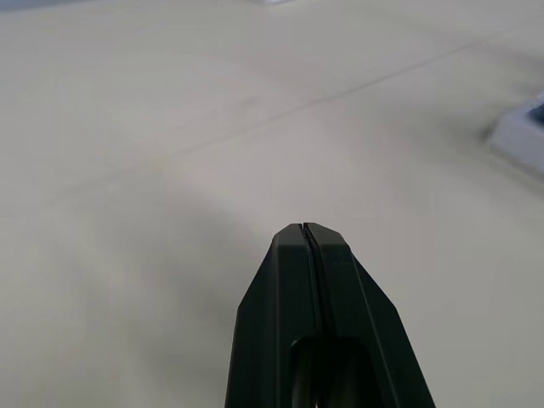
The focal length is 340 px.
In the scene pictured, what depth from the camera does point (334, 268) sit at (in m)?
0.07

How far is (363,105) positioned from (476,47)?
0.21 meters

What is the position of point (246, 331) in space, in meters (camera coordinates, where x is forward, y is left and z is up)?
(0.060, 0.004, -0.023)

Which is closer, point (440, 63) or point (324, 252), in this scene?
point (324, 252)

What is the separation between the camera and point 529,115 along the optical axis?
25.0cm

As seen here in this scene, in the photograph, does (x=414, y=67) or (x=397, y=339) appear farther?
(x=414, y=67)

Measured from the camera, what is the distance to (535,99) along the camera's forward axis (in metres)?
0.30

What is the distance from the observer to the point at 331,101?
287 millimetres

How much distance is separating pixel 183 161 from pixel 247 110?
0.08 metres

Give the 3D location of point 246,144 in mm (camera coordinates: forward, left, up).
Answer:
(244, 18, 45)

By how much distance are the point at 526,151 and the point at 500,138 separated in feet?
0.07

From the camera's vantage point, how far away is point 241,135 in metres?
0.25

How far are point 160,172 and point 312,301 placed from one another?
0.18 m

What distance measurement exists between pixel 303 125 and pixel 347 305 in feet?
0.71

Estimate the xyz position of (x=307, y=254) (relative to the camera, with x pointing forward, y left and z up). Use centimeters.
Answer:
(7.2, -0.8, -1.1)

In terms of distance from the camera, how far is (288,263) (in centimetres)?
6.9

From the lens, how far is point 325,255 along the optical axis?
71mm

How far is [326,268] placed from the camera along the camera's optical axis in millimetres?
68

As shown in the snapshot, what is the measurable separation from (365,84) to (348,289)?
0.29m

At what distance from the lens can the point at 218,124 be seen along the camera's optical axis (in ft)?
0.85

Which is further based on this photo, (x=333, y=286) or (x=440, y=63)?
(x=440, y=63)
